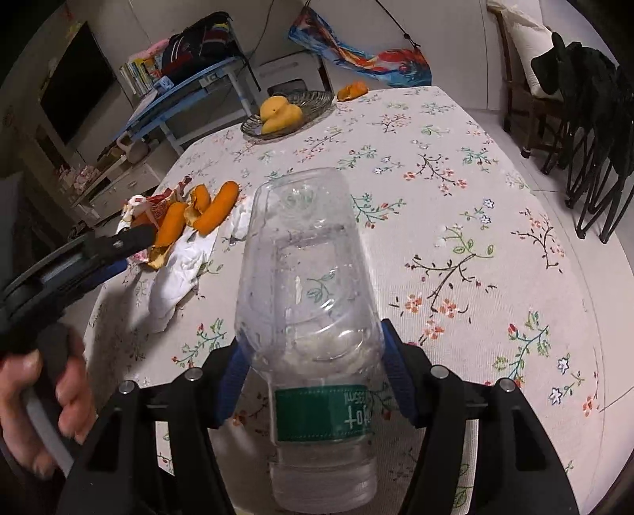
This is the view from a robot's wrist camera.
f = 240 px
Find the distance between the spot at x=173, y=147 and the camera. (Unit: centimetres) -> From the viewpoint of this photo, the spot at x=173, y=147 is 121.1 cm away.
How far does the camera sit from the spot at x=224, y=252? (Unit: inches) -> In camera coordinates, the spot at x=224, y=252 has a depth of 7.7 in.
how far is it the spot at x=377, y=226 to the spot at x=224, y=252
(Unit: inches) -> The distance separating the spot at x=377, y=226 and the spot at x=224, y=252 is roughly 5.0 in.
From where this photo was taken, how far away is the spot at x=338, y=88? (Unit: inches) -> The z-distance from the camera to the spot at x=338, y=88 is 35.9 in.
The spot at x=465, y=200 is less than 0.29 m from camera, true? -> yep
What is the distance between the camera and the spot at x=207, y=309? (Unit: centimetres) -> Looking through the camera, the spot at x=207, y=309 is about 16.6 cm away.
